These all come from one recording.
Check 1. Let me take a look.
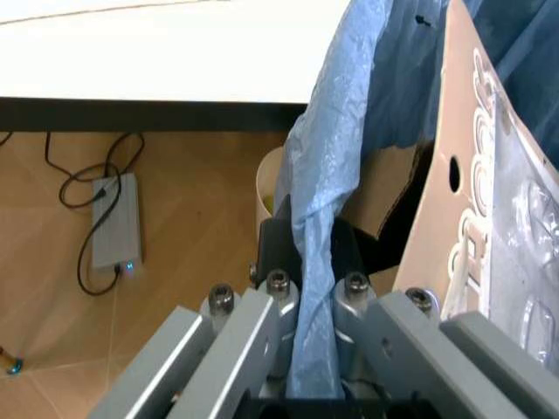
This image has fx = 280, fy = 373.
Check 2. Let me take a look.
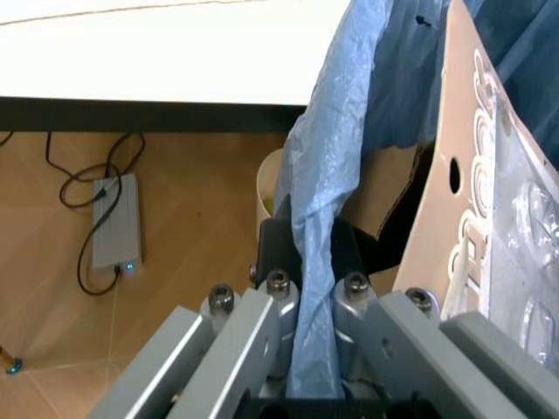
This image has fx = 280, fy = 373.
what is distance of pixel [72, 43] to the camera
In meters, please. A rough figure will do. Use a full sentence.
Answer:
Pixel [72, 43] sits 0.20 meters from the camera.
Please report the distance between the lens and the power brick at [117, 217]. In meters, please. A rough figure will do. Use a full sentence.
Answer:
The power brick at [117, 217] appears at a camera distance of 0.91 meters.
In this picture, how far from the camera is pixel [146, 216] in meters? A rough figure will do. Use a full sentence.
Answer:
The distance from the camera to pixel [146, 216] is 0.97 meters.
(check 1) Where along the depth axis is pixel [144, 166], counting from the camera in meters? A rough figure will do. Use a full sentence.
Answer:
Pixel [144, 166] sits 1.04 meters from the camera.
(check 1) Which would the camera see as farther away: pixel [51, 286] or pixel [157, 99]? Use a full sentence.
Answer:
Of pixel [51, 286] and pixel [157, 99], the more remote from the camera is pixel [51, 286].
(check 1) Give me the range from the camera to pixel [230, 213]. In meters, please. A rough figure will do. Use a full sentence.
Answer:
Seen from the camera, pixel [230, 213] lies at a depth of 1.03 meters.
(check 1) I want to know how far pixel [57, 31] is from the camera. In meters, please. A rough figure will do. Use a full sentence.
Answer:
The range from the camera to pixel [57, 31] is 0.20 meters.
